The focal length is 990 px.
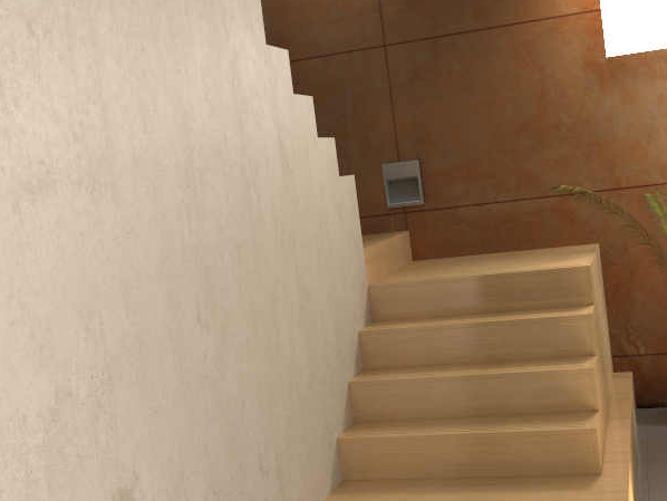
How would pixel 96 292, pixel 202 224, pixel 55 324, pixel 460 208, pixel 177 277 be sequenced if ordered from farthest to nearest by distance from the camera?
1. pixel 460 208
2. pixel 202 224
3. pixel 177 277
4. pixel 96 292
5. pixel 55 324

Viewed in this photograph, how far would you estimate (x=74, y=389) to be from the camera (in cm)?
234

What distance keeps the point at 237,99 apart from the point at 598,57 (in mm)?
2642

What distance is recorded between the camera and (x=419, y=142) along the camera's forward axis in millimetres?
5682

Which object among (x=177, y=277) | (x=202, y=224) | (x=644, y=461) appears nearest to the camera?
(x=177, y=277)

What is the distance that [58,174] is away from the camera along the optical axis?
2.35 metres

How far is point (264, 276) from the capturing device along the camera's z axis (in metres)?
3.55

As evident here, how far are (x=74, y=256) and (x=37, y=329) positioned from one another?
0.78ft

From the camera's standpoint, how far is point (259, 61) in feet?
12.2

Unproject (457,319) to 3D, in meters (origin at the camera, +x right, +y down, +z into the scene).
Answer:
(0.57, 0.32, 4.57)

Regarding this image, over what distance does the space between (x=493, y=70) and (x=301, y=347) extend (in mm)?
2394

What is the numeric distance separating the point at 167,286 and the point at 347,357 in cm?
169

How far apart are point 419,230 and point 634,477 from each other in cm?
202

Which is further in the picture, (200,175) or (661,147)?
(661,147)

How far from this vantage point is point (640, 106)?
5.31m

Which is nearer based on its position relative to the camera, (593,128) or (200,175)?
(200,175)

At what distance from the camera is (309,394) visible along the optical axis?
3883 millimetres

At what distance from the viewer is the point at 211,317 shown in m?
3.09

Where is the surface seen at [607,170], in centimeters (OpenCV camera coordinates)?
(149, -44, 540)

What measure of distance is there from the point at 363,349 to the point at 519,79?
1887mm

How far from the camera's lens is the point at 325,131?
584 cm

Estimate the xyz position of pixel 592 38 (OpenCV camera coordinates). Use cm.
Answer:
(140, -115, 535)

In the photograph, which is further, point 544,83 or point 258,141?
point 544,83
